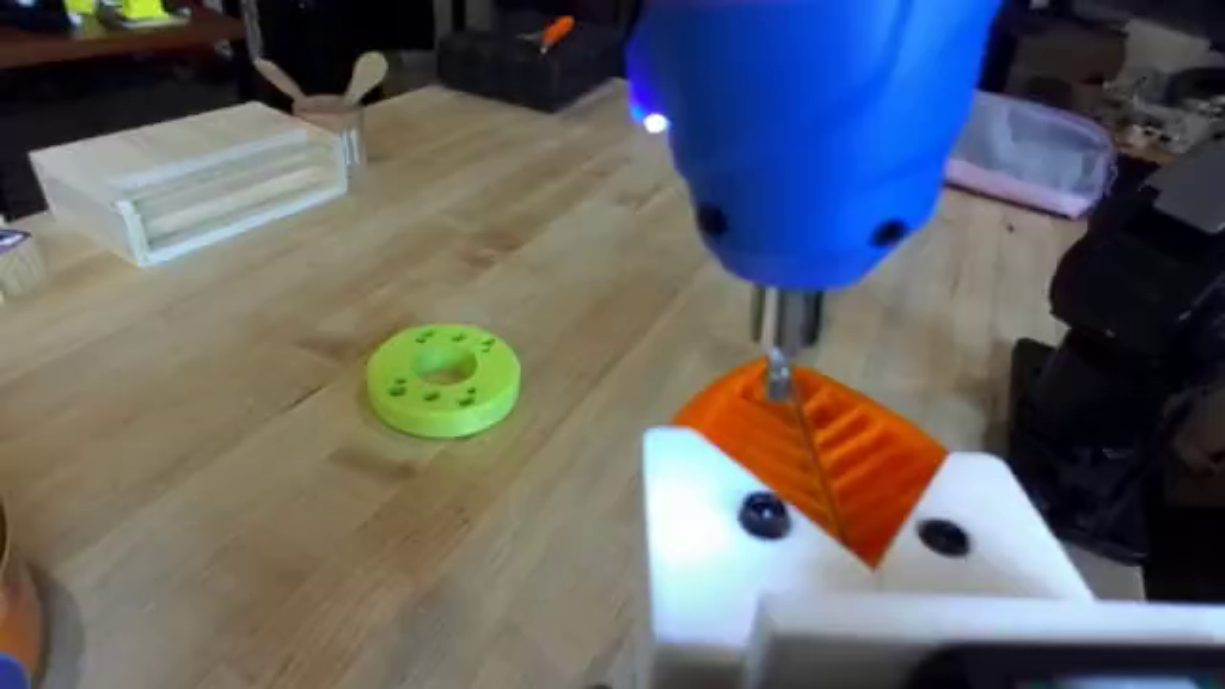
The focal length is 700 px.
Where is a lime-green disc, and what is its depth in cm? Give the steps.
Position in the image: (445, 366)
Endpoints: (366, 380), (519, 380)
Size in the image = 519 - 366 = 153 px
Physical size: about 8.6 cm
Distance = focal length * physical size / size in the image = 700 * 8.6 / 153 = 39.3 cm
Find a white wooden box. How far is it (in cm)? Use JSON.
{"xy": [163, 188], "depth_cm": 50.0}
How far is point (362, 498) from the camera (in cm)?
35.2
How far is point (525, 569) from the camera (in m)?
0.330
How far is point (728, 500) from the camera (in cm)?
12.0
